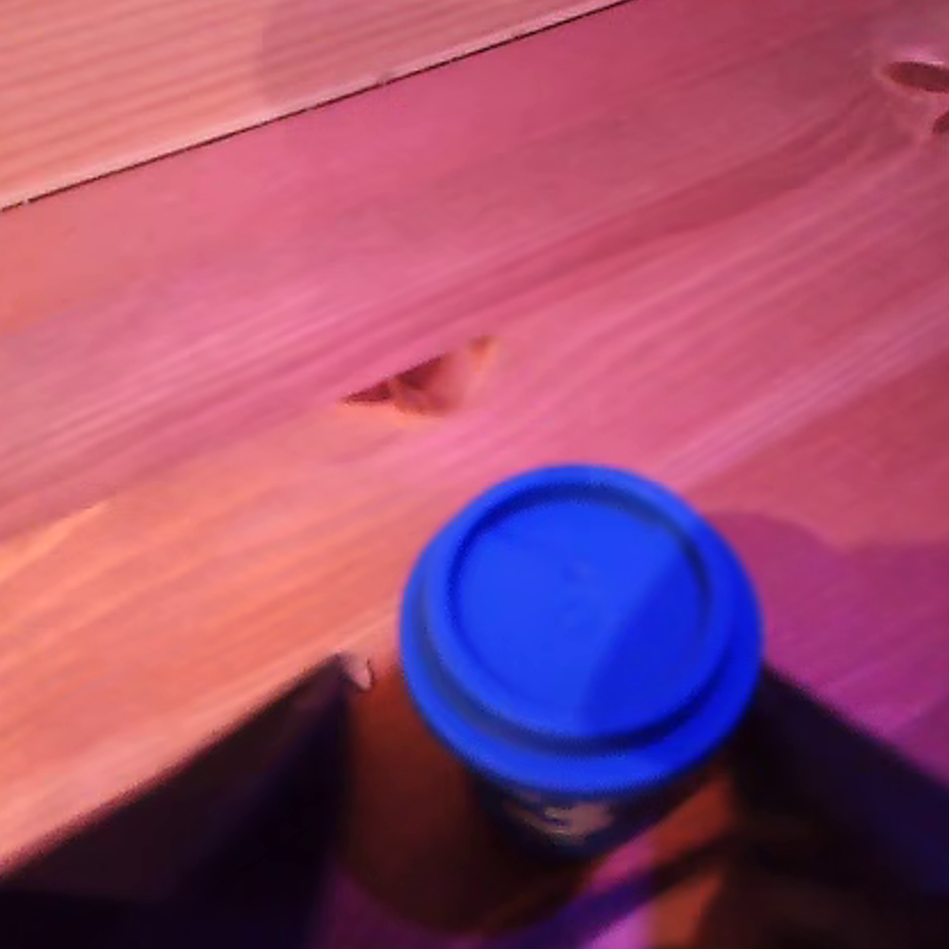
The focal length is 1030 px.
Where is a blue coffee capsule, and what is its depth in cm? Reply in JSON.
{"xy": [576, 637], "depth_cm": 9.6}
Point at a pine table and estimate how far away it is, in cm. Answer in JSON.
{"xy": [938, 286], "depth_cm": 18.4}
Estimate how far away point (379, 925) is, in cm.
11.8
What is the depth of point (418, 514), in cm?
15.4
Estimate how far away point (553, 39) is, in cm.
23.9
